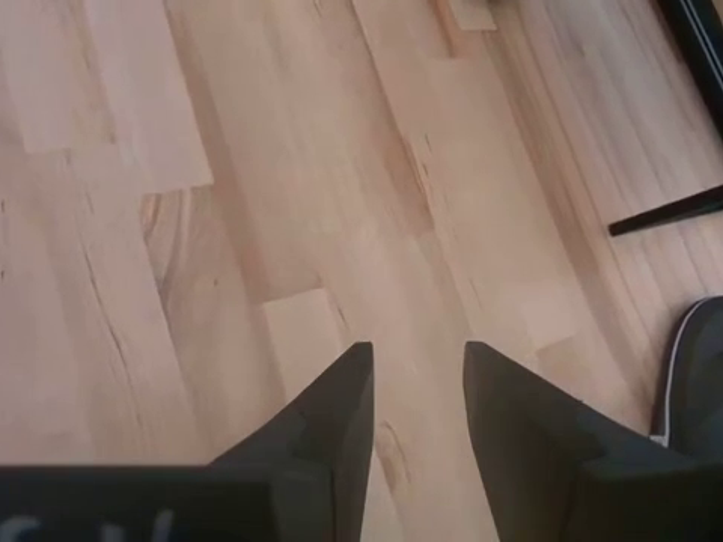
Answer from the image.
**What's the distance to the surface at (265, 444) from the camera position? Roughly is fine.**
62 mm

**Is the surface at (627, 154) less than 1000 mm away from where the picture was taken? Write 1 for yes and 0 for no.**
1

**For this image, determine the depth of the surface at (708, 414). Roughly is fine.**
334 mm

**Find the distance between the surface at (393, 169) and the camera. Roughly is fine.**
349 mm

**Would you say the surface at (9, 200) is behind the surface at (430, 73), depth-wise, from the camera's view? Write 1 for yes and 0 for no.**
0

**Work out how far the surface at (627, 154) is from the surface at (265, 444). Roughly is fine.**
480 mm

**Quick check: how far is the surface at (708, 414) from the surface at (430, 73)? Roughly is fine.**
326 mm

**What distance is the surface at (547, 196) from the camera at? Roughly is fine.**
395 mm

